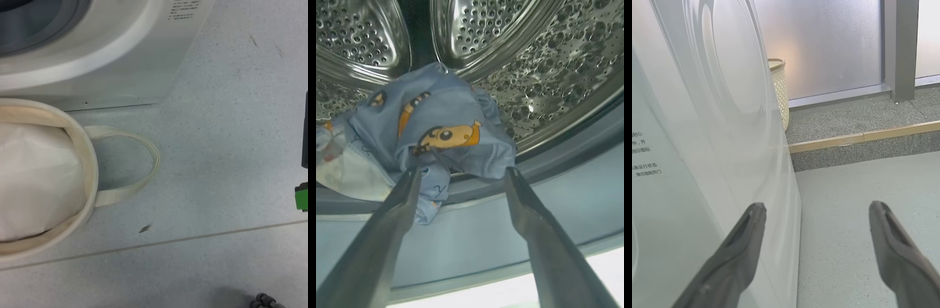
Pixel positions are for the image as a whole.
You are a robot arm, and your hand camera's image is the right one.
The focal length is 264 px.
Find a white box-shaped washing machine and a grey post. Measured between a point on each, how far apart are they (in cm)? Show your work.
White box-shaped washing machine: pixel (690, 140), depth ≈ 23.0 cm
Grey post: pixel (898, 39), depth ≈ 95.9 cm
Difference in the image plane ≈ 61.8 cm
Depth difference = 95.9 − 23.0 = 72.9 cm
Distance = √(difference in the image plane² + depth difference²) = √(61.8² + 72.9²) = 95.6 cm
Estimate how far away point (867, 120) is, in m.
0.991
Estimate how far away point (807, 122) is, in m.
1.068
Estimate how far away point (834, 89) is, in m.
1.151
